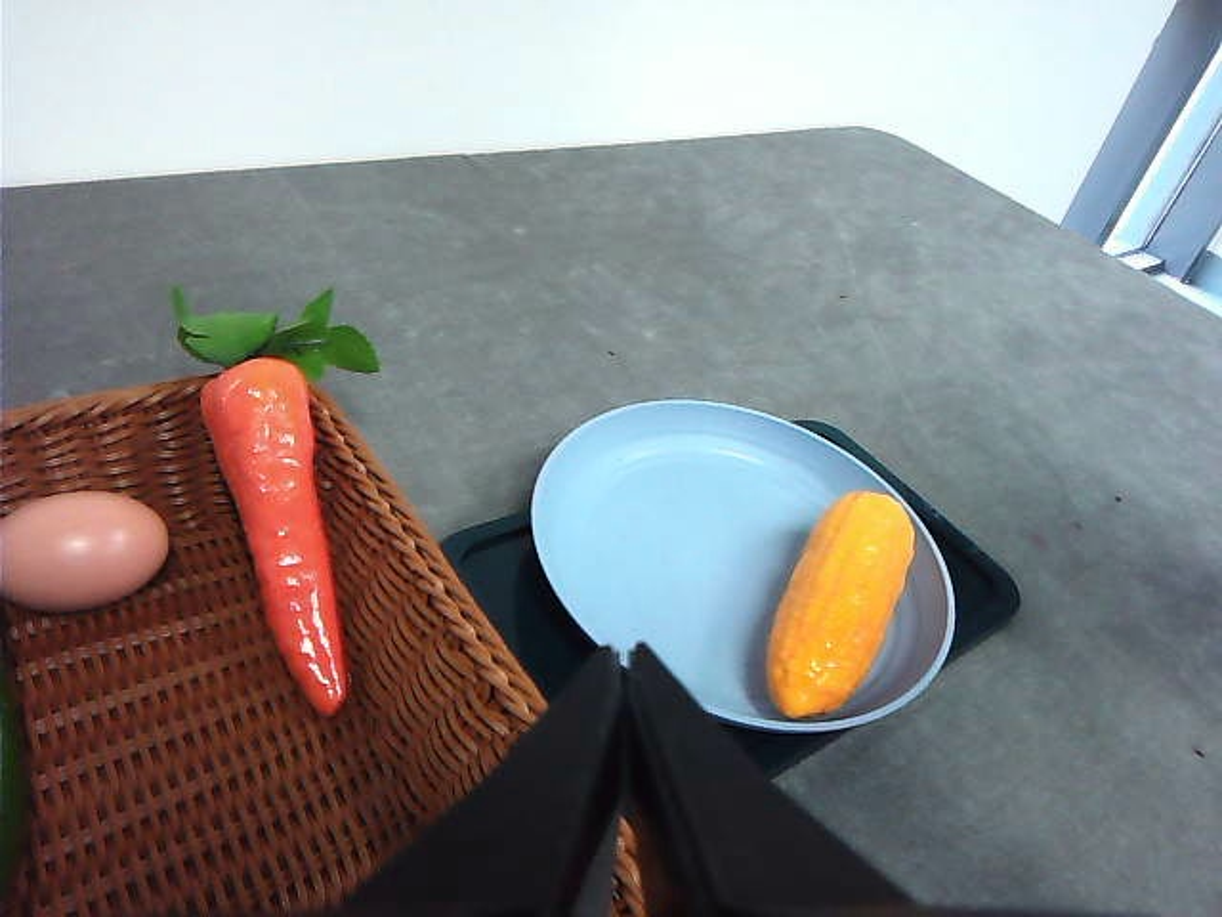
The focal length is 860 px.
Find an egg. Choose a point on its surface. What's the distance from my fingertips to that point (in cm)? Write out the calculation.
Where the fingertips would meet: at (632, 667), depth ≈ 12.3 cm
Egg: at (77, 551), depth ≈ 30.7 cm
Ahead = object depth − fingertip depth = 30.7 − 12.3 = 18.4 cm
Right of the fingertips ≈ -19.4 cm
Down from the fingertips ≈ 0.3 cm
Distance = √(ahead² + right² + down²) = √(18.4² + (-19.4)² + 0.3²) = 26.7 cm
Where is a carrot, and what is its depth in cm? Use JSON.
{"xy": [277, 518], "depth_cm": 32.3}
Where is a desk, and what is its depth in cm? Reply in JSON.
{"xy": [764, 251], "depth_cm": 72.5}
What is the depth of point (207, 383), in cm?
36.3
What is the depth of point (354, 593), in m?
0.330
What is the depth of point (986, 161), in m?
1.205
